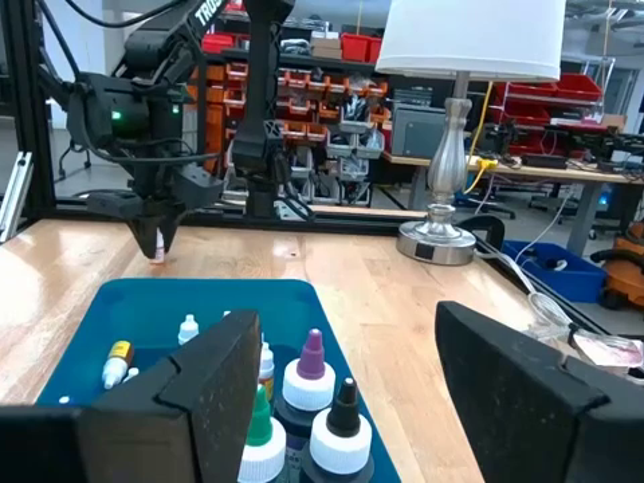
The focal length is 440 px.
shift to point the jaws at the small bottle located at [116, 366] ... left: 16 centimeters, down: 16 centimeters
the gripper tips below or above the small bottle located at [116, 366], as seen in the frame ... above
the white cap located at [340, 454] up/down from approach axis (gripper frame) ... down: 10 centimeters
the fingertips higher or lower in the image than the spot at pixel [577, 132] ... lower
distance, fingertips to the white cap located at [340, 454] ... 11 centimeters
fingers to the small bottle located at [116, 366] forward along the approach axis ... 19 centimeters
